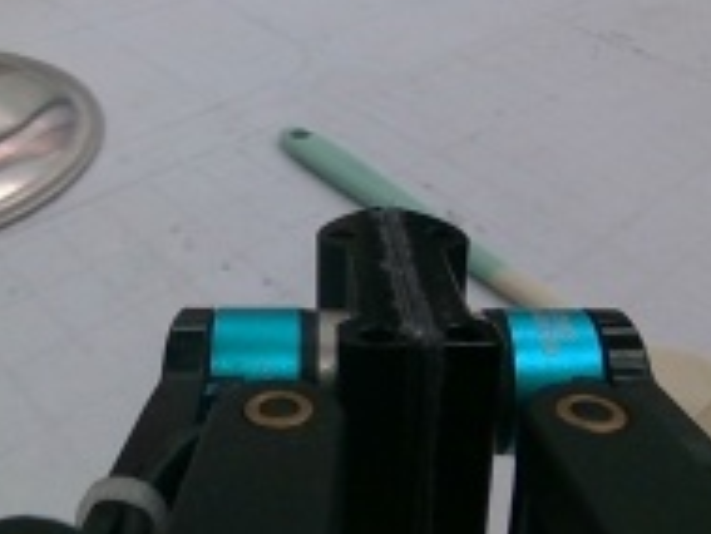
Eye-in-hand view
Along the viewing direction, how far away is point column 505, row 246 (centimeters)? 28
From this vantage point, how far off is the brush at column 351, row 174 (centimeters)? 30
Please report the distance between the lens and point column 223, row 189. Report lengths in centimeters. 29
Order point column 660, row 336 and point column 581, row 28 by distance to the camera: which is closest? point column 660, row 336
